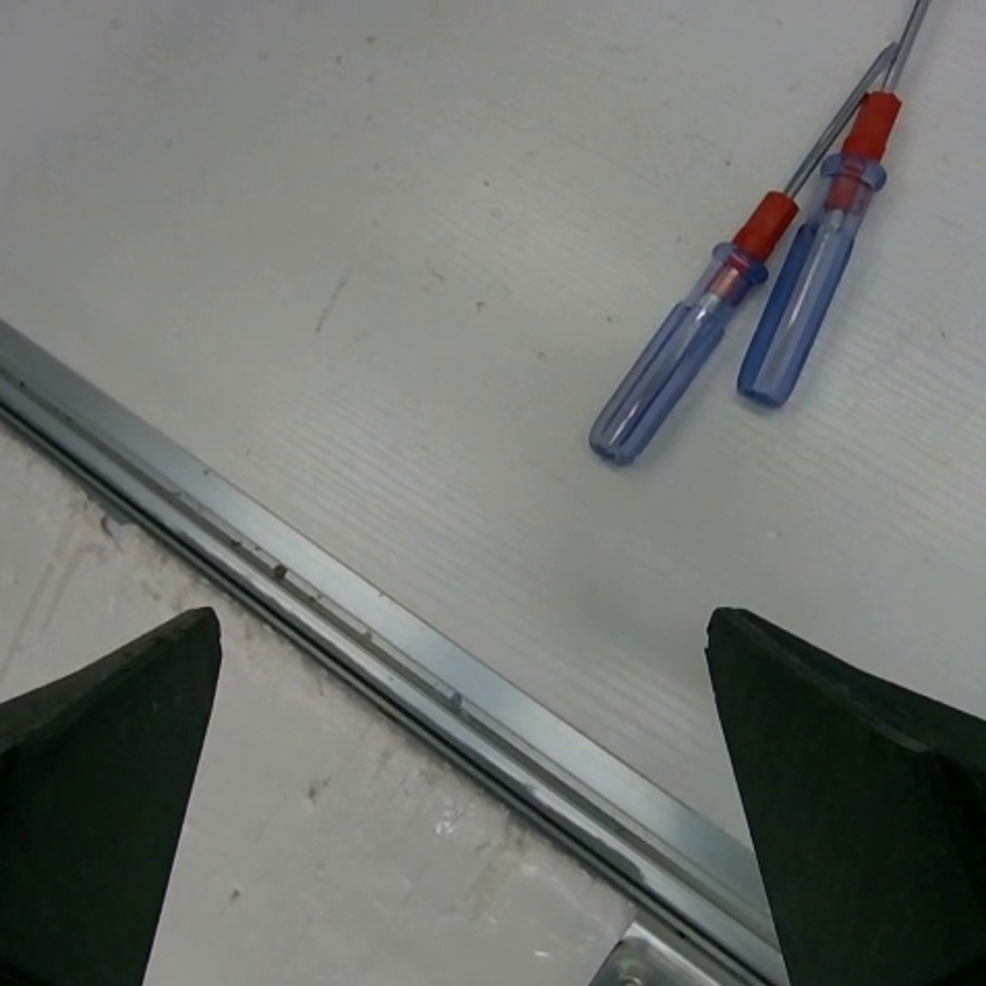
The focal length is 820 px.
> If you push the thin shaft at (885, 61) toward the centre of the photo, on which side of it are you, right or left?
right
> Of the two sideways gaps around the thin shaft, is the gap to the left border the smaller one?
no
